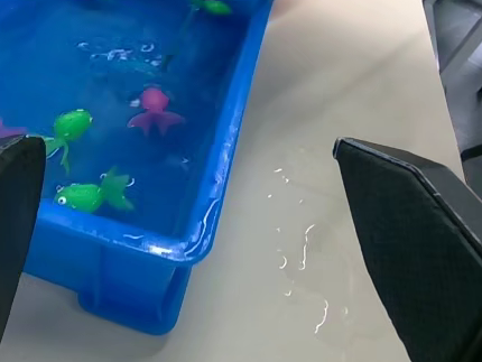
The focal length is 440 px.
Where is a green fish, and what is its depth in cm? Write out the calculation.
Position in the image: (85, 198)
Endpoints: (57, 192), (125, 188)
Size in the image = √((125 - 57)² + (192 - 188)²) = 68 px
Real size ≈ 3.5 cm
Distance from the camera = focal length · real size / size in the image = 440 · 3.5 / 68 = 22.6 cm
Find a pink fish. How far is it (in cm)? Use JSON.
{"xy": [153, 99], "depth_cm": 28.1}
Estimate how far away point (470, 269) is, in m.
0.06
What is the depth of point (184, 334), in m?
0.20
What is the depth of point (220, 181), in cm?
18.2
